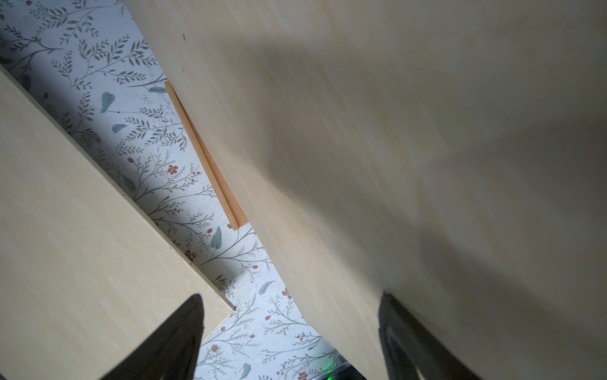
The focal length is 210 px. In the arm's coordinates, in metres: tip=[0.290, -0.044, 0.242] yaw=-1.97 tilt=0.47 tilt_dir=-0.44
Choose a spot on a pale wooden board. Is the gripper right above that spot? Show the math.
Pale wooden board: pixel (95, 277)
Going straight down, the gripper lands at: (291, 222)
Error right in the picture ≈ -0.254 m
Error up in the picture ≈ -0.062 m
Picture right, in the arm's axes = (cos(yaw), sin(yaw)) = (cos(-1.97), sin(-1.97)) = (-0.389, -0.921)
Picture up, in the arm's axes = (-sin(yaw), cos(yaw)) = (0.921, -0.389)
Move = error right * picture right + error up * picture up = -0.254 * (-0.389, -0.921) + (-0.062) * (0.921, -0.389) = (0.042, 0.258) m
New position = tip + move = (0.290, -0.044) + (0.042, 0.258) = (0.332, 0.214) m
Length of the move = sqrt(0.042^2 + 0.258^2) = 0.261 m
Lined up (within 0.02 m)? 0.261 >= 0.02, so no
